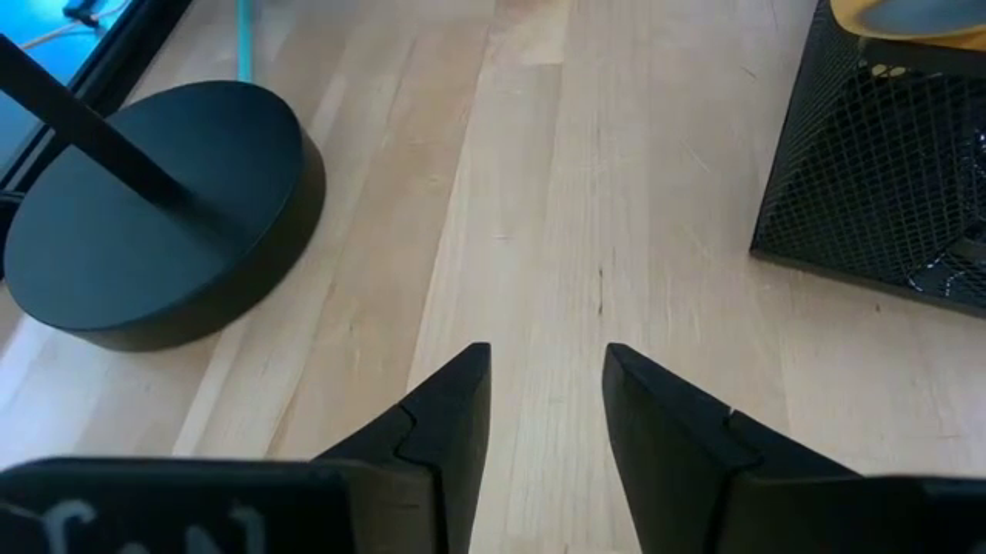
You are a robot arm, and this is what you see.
**Estimate how far the organizer at pixel <878, 170> sits to the left or right of the gripper tips. (in cm) Return JSON. Count right as positive.**
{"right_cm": 10.3}

**Is it an upward or downward move in the gripper's image to point at the organizer at pixel <878, 170>? Return JSON.**
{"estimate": "up"}

**How far forward along the gripper's axis does the organizer at pixel <878, 170> sit relative to the gripper's fingertips? (in cm) Return JSON.**
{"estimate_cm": 5.3}

